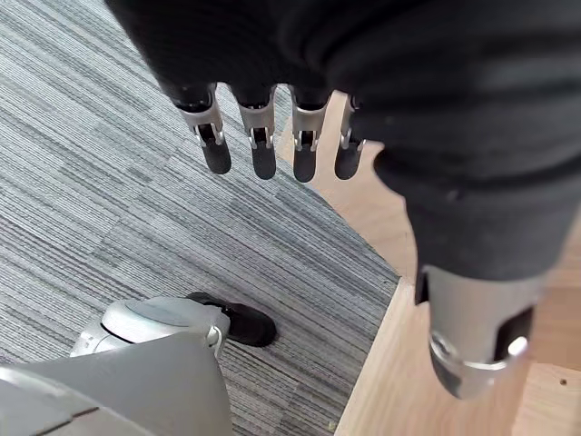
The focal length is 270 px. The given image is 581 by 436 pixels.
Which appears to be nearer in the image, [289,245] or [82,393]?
[82,393]

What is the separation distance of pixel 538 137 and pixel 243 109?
0.398 ft

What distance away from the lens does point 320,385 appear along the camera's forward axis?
0.581 meters

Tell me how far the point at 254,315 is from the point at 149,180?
34.5 centimetres

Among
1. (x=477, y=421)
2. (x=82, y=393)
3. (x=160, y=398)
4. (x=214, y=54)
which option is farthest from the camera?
(x=477, y=421)

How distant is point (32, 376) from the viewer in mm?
95

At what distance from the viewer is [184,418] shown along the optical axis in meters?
0.133

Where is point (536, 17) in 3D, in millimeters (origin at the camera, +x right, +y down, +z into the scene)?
(29, -26, 34)

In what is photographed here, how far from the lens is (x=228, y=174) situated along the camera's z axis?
0.608m

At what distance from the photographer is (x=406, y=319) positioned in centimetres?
59.5

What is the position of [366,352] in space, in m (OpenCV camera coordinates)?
(0.149, 0.283, 0.622)

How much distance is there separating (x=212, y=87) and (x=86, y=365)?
0.427ft

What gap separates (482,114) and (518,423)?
0.846 metres

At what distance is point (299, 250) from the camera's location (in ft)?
2.035

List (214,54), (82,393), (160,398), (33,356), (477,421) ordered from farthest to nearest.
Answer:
1. (477,421)
2. (33,356)
3. (160,398)
4. (82,393)
5. (214,54)

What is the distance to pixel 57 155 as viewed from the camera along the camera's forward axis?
0.521 metres

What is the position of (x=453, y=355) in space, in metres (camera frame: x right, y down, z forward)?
(0.036, 0.031, 0.066)

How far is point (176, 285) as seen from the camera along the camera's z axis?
1.766 ft

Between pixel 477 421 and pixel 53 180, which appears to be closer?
pixel 53 180

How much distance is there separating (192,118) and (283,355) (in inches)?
21.47

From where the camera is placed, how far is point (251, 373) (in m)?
0.548

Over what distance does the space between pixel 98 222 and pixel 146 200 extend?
9.1 cm

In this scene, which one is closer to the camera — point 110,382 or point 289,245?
point 110,382
